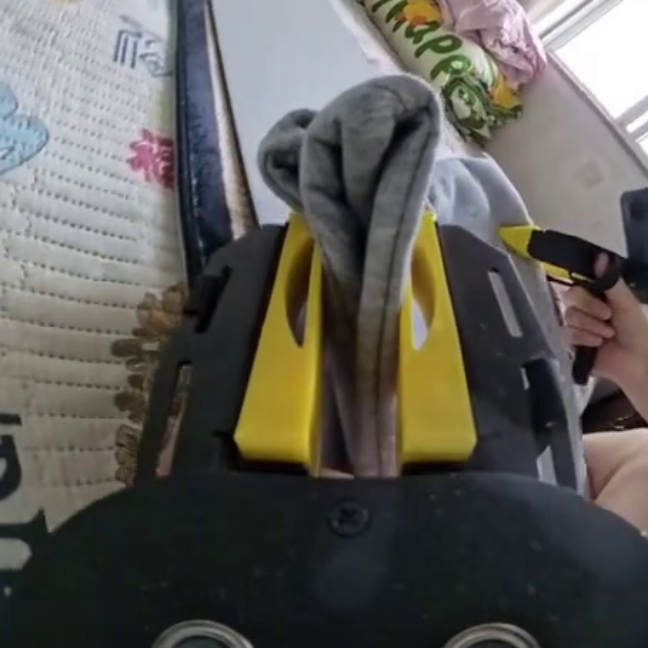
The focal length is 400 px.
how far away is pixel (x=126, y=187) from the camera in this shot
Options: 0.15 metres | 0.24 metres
0.24 metres
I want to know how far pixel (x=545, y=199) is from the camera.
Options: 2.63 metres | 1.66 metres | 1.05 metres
1.66 metres
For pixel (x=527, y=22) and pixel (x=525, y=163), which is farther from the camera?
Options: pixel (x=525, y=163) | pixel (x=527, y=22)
pixel (x=525, y=163)
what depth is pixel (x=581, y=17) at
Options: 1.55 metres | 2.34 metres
1.55 metres
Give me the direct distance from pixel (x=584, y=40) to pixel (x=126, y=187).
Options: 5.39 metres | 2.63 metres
2.63 metres
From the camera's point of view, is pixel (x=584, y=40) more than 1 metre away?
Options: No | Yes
Yes
